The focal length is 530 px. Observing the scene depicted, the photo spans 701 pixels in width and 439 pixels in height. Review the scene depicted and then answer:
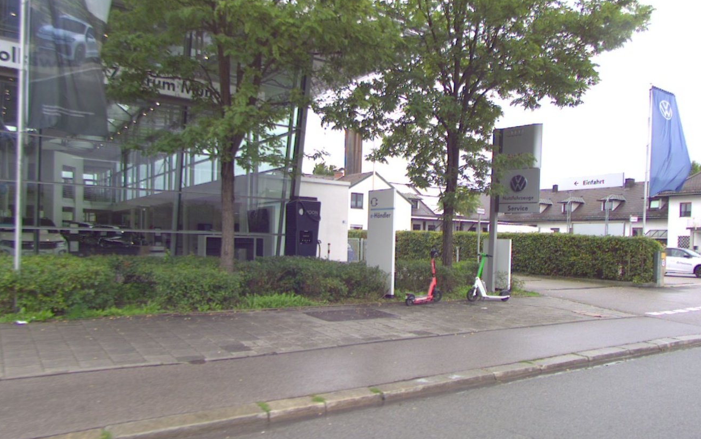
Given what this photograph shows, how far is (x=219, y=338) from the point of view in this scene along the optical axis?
7447 millimetres

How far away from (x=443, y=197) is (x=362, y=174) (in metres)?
35.6

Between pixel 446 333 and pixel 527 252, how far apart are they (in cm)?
1574

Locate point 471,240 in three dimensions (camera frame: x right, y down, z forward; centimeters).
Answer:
(580, 98, 2588)

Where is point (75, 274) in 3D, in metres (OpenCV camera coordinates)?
(-4.45, 0.86, 8.45)

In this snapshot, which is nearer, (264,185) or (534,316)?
(534,316)

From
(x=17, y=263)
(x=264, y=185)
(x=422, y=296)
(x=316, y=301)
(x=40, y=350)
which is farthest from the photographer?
(x=264, y=185)

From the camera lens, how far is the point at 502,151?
45.4 feet

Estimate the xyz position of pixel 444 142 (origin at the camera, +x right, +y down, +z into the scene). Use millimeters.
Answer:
(2650, -2106, 15377)

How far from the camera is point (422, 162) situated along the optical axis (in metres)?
16.9

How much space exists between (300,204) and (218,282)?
6.57m

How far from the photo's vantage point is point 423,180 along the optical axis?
14092mm

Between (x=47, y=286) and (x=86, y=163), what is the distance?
33.8 m

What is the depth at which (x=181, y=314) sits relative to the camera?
356 inches

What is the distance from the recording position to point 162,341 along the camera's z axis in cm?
703

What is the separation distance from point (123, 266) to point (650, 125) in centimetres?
1839

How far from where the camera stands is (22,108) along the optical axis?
829 cm

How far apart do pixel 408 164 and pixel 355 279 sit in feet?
19.4

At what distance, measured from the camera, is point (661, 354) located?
321 inches

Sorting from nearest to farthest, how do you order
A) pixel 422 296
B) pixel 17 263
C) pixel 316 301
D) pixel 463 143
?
1. pixel 17 263
2. pixel 316 301
3. pixel 422 296
4. pixel 463 143

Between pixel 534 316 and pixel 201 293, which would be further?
pixel 534 316

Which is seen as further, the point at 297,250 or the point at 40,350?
the point at 297,250

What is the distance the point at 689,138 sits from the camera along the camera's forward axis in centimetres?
1986
